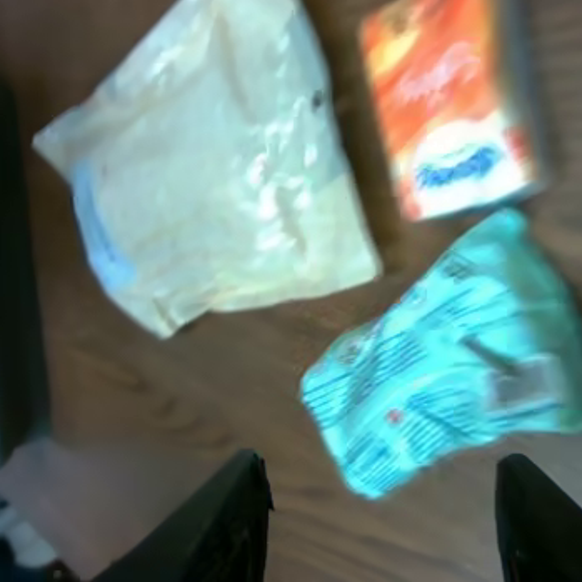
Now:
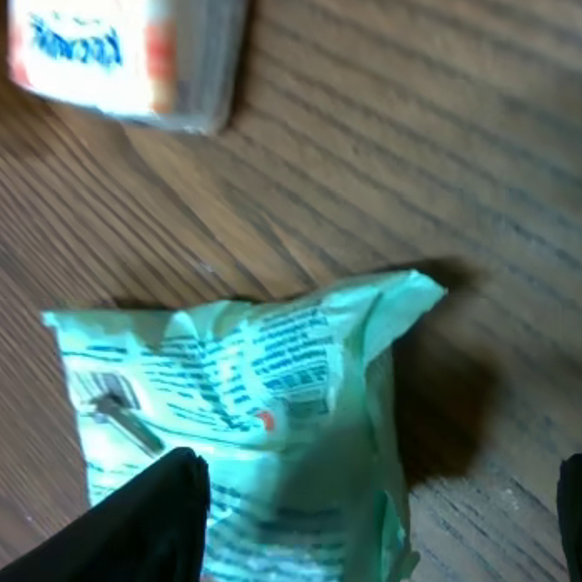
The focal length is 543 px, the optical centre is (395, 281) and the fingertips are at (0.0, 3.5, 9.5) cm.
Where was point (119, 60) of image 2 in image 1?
[491, 163]
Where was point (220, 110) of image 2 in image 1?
[549, 171]
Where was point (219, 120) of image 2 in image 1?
[550, 178]
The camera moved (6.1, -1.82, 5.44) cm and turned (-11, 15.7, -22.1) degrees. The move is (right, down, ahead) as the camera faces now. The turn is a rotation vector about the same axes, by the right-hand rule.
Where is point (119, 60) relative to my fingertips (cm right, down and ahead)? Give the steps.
Same point in image 1: (491, 163)
Lens distortion: small
Without the rotation = (491, 163) rotated by (11, -15.7, 22.1) degrees = (405, 72)
Disparity in x = 405 - 119 = 286 px
Pixels from centre = 405 - 395 = 10 px
Depth = (focal length × move right - pixels from centre × move ahead) / disparity = (543 × 6.1 - 10 × 5.44) / 286 = (3312.3 - 54.4) / 286 = 3257.9 / 286 = 11.4 cm
Right of the camera = (x - centre x) × depth / focal length = (119 - 395) × 11.4 / 543 = -5.8 cm
Down from the camera = (y - centre y) × depth / focal length = (60 - 281) × 11.4 / 543 = -4.6 cm
From the fingertips = (right, down, depth) - fingertips = (-5.8, -4.6, 11.4) - (0.0, 3.5, 9.5) = (-5.8, -8.1, 1.9) cm
Between the fingers? no
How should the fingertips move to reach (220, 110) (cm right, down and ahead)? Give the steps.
Same point in image 1: (549, 171)
Lens distortion: small
Without the rotation = (549, 171) rotated by (11, -15.7, 22.1) degrees = (453, 107)
Disparity in x = 453 - 220 = 233 px
Pixels from centre = 453 - 395 = 58 px
Depth = (focal length × move right - pixels from centre × move ahead) / disparity = (543 × 6.1 - 58 × 5.44) / 233 = (3312.3 - 315.52) / 233 = 2996.78 / 233 = 12.9 cm
Right of the camera = (x - centre x) × depth / focal length = (220 - 395) × 12.9 / 543 = -4.2 cm
Down from the camera = (y - centre y) × depth / focal length = (110 - 281) × 12.9 / 543 = -4.1 cm
From the fingertips = (right, down, depth) - fingertips = (-4.2, -4.1, 12.9) - (0.0, 3.5, 9.5) = (-4.2, -7.6, 3.4) cm
Between the fingers? no
